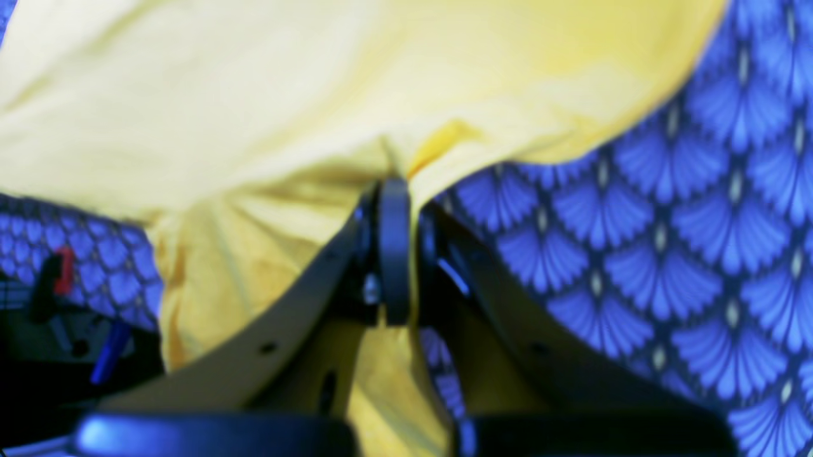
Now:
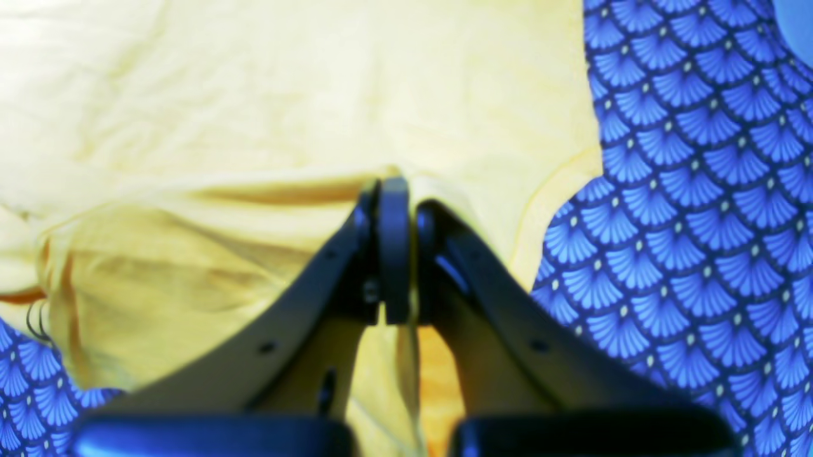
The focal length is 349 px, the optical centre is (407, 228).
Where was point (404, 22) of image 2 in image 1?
out of view
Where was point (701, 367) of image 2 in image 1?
out of view
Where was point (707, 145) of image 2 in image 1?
out of view
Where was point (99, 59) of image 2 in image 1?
out of view
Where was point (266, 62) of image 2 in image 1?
out of view
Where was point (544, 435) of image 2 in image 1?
on the gripper
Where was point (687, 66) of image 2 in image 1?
out of view
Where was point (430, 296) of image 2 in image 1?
on the gripper
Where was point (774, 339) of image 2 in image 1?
out of view
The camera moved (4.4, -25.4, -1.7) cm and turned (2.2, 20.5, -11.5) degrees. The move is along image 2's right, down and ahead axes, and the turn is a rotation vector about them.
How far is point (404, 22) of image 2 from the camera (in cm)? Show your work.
Match in image 1: out of view, so can't triangulate
Estimated depth: about 22.3 cm
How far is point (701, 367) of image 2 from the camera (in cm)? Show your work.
Match in image 1: out of view, so can't triangulate
Estimated depth: about 19.3 cm
